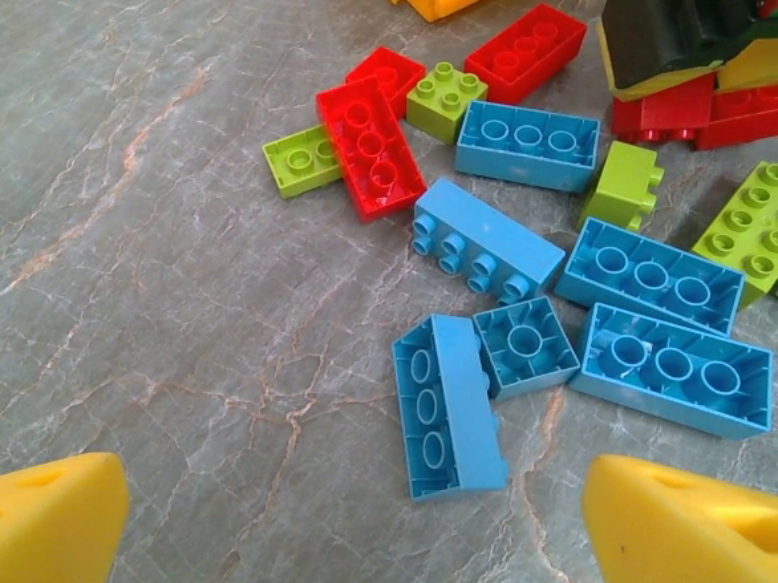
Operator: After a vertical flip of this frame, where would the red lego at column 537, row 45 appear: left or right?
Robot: right
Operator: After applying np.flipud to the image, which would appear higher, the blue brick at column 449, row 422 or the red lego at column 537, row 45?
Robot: the blue brick
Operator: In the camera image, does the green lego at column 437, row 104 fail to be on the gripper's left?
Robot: yes
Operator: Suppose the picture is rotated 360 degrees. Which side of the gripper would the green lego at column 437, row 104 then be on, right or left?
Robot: right
